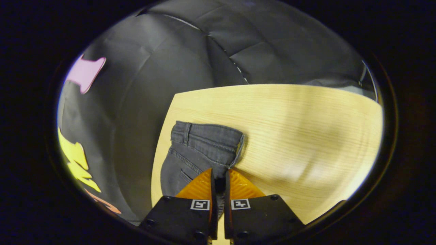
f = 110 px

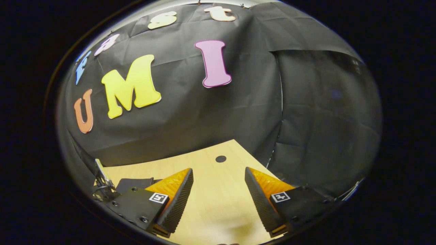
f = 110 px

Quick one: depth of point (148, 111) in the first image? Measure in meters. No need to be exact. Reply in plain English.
It's 0.39 metres away.
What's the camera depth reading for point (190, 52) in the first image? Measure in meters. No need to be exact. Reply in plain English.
Estimated at 0.39 metres.
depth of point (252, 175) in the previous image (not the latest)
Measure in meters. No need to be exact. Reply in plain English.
It's about 0.12 metres away.
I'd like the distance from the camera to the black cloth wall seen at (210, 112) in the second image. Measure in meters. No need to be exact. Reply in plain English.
Roughly 0.57 metres.
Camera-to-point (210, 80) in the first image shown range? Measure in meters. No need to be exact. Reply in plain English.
Its depth is about 0.49 metres.
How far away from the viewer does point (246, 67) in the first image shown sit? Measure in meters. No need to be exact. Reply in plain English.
It's 0.59 metres away.
